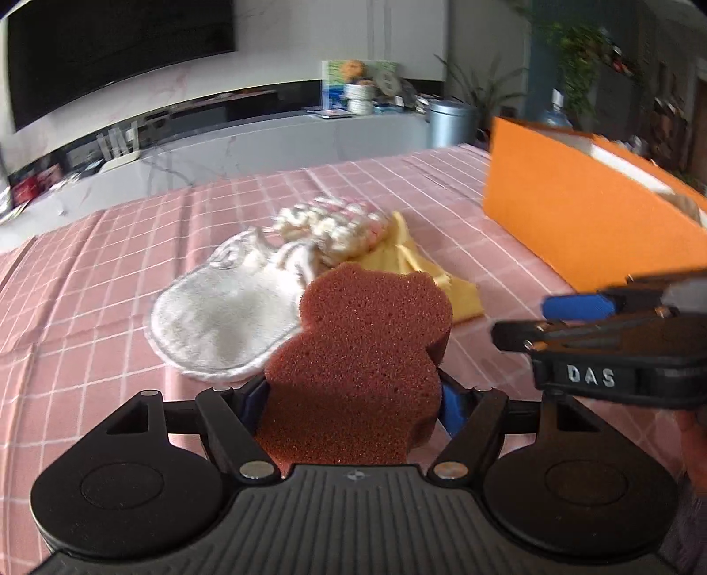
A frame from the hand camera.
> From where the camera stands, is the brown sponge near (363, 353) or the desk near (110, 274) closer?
The closer one is the brown sponge.
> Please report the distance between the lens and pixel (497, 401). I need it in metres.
Looks like 0.085 m.
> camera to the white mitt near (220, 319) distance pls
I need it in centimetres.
21.3 cm, roughly.
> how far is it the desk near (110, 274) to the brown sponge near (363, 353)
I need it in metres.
~0.315 m
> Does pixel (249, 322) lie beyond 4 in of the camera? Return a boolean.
true
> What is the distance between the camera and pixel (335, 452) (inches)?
About 4.1 in.
